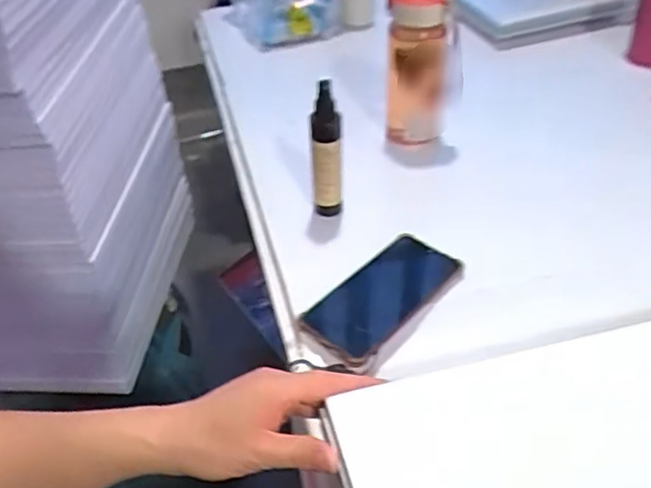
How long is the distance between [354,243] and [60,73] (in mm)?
599

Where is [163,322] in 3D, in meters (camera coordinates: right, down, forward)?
(-0.261, 0.127, 0.964)

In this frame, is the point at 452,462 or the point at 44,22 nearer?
the point at 452,462

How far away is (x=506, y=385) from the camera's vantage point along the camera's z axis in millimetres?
431

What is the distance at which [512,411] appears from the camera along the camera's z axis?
1.431ft

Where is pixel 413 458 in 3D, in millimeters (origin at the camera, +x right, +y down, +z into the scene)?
(62, 152, 425)

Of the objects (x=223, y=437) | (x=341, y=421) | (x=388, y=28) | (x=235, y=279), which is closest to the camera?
(x=223, y=437)

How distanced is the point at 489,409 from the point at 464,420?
0.021 meters

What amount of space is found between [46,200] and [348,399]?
1.132 feet

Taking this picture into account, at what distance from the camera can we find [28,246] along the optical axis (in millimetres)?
590

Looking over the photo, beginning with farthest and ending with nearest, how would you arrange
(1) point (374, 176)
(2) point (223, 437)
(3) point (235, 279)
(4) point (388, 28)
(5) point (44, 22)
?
1. (3) point (235, 279)
2. (1) point (374, 176)
3. (4) point (388, 28)
4. (5) point (44, 22)
5. (2) point (223, 437)

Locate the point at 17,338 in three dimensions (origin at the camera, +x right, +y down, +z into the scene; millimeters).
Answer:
(-351, 107, 682)

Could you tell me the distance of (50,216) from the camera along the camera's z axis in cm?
56.7

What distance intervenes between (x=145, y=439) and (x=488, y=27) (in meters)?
0.900

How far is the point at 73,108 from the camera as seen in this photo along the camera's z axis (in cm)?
61.8

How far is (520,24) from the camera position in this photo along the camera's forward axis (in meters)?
1.072

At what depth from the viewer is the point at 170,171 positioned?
2.771 ft

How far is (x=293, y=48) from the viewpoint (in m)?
1.179

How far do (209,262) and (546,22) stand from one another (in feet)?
3.621

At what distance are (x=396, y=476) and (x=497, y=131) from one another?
0.758 meters

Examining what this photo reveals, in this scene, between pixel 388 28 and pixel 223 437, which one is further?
pixel 388 28

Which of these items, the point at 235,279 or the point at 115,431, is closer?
the point at 115,431

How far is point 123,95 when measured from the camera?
2.238ft
